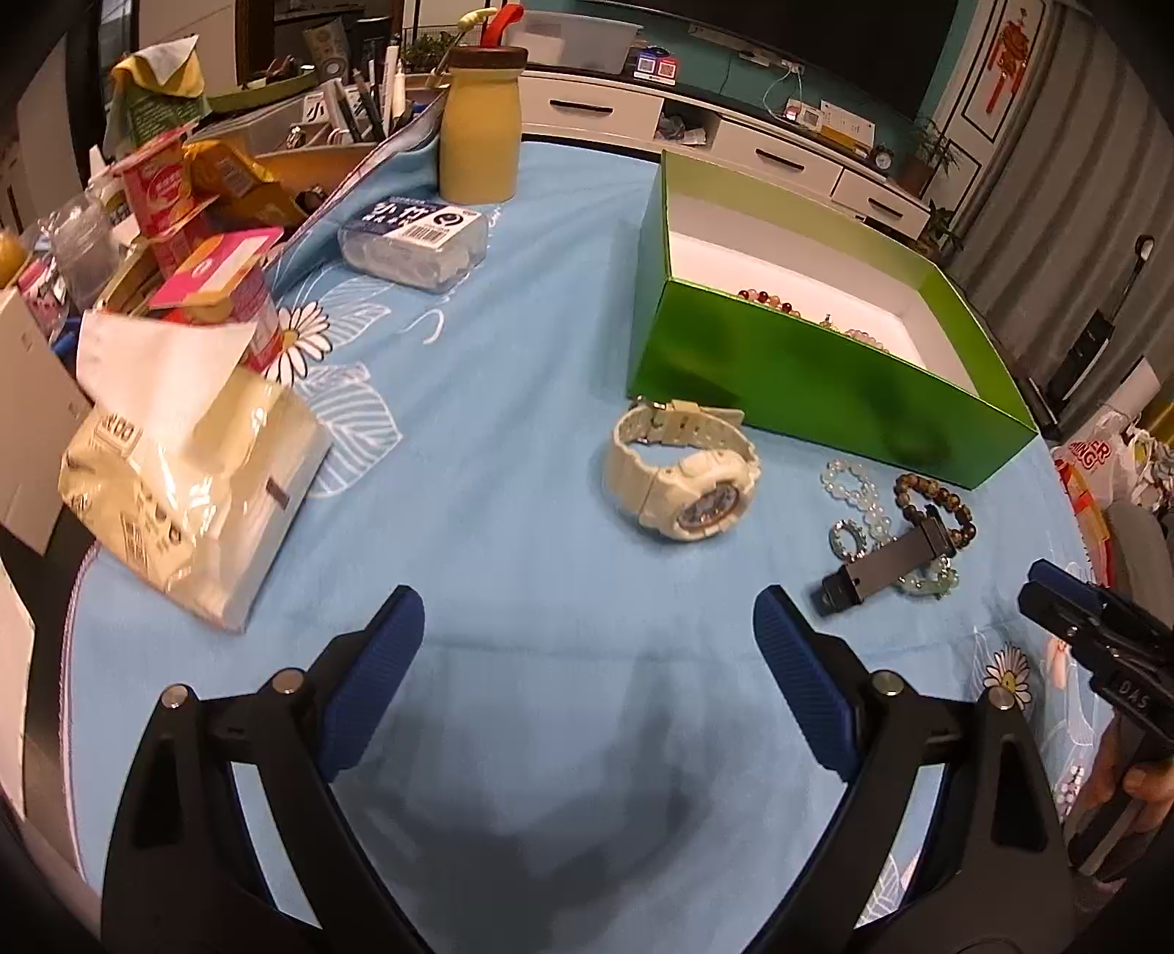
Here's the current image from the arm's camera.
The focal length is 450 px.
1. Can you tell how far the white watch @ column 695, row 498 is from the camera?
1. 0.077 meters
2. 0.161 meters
2
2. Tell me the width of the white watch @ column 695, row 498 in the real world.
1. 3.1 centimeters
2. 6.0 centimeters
2
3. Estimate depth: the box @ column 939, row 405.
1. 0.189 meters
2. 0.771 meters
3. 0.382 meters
1
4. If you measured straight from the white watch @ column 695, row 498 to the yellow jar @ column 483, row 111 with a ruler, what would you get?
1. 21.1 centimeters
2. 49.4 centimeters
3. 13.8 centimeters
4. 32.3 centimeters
4
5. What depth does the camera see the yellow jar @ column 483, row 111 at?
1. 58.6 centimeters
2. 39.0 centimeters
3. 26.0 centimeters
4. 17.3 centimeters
3
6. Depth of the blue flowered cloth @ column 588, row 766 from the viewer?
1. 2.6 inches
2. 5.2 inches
2
